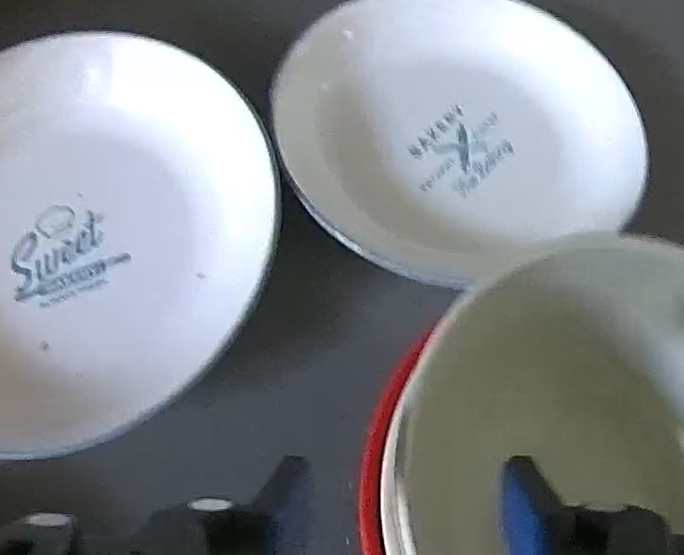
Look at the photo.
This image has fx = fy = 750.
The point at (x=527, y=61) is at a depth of 36.7 centimetres.
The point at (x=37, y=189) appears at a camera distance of 33.2 centimetres.
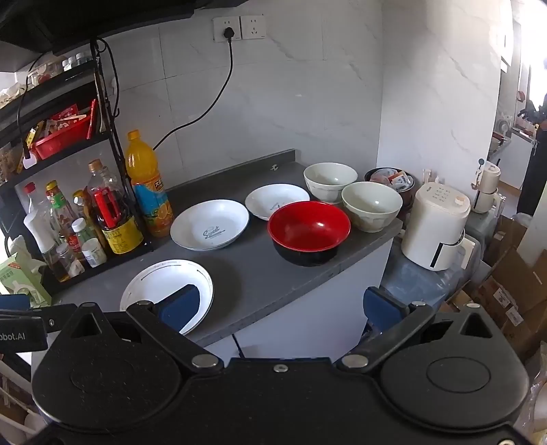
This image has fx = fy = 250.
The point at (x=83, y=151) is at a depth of 54.0 centimetres.
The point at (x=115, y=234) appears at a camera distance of 51.6 centimetres.
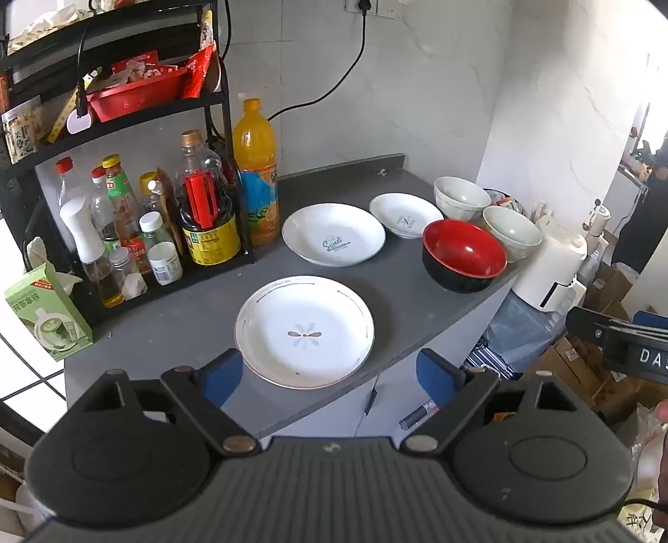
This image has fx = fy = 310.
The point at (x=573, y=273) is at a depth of 74.5 centimetres.
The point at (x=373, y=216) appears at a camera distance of 65.5 centimetres.
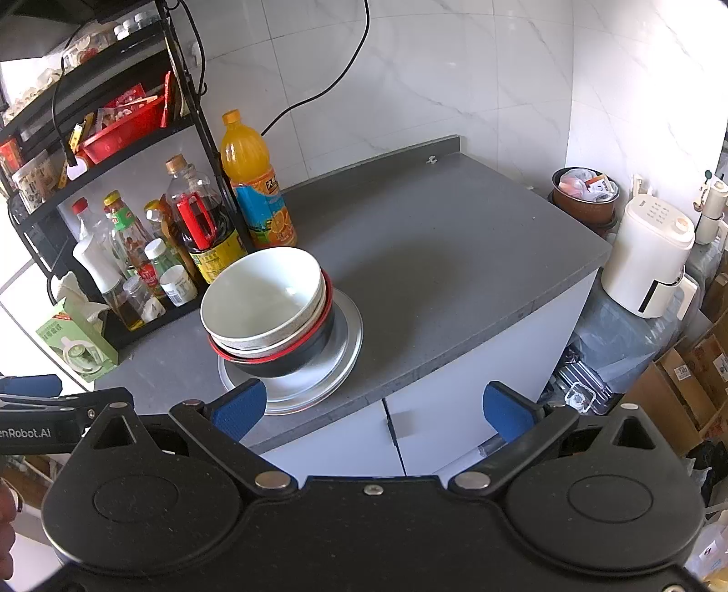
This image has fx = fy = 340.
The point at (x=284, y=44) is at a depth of 51.4 centimetres.
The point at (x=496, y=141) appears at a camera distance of 89.8 centimetres.
